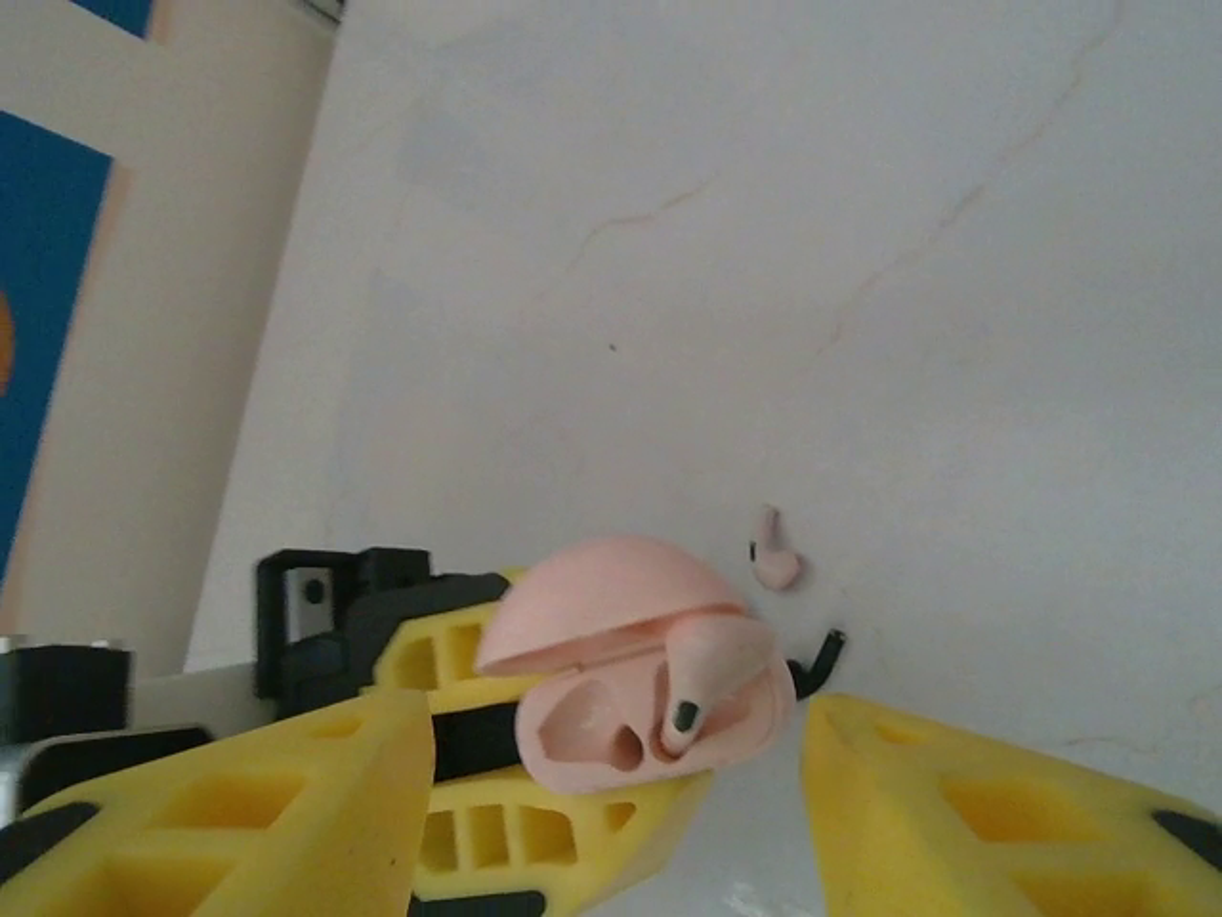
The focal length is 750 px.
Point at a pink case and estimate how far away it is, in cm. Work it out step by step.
Pixel: (587, 616)
Opposite edges: (573, 546), (684, 772)
Size in the image = √((684 - 573)² + (772 - 546)²) = 252 px
Real size ≈ 4.1 cm
Depth = focal length · real size / size in the image = 750 · 4.1 / 252 = 12.2 cm
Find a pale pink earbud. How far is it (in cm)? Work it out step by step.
Pixel: (715, 650)
Opposite edges: (665, 638), (726, 698)
Size in the image = √((726 - 665)² + (698 - 638)²) = 86 px
Real size ≈ 1.3 cm
Depth = focal length · real size / size in the image = 750 · 1.3 / 86 = 11.3 cm
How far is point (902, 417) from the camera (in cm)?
26.3
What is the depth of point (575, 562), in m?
0.121
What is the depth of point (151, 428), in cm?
66.6
